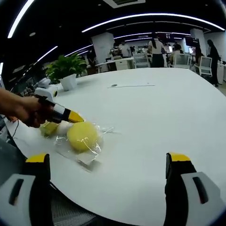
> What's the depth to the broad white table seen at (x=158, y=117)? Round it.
0.28m
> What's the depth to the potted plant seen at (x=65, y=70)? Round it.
0.69m
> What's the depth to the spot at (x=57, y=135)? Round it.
0.30m
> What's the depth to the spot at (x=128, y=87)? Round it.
0.53m
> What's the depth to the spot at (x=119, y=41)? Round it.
4.66m
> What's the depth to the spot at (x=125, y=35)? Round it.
4.38m
